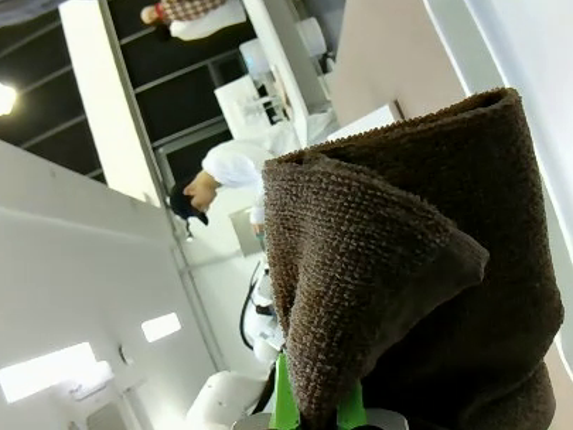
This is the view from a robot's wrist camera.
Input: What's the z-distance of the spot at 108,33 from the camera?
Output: roughly 21.1 feet
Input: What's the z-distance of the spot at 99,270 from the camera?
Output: roughly 13.2 feet
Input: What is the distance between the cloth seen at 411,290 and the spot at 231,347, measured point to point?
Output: roughly 19.4 feet
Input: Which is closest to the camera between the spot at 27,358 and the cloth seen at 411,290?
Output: the cloth seen at 411,290
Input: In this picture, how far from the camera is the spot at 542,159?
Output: roughly 1.1 feet
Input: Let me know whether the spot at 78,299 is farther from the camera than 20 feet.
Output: no
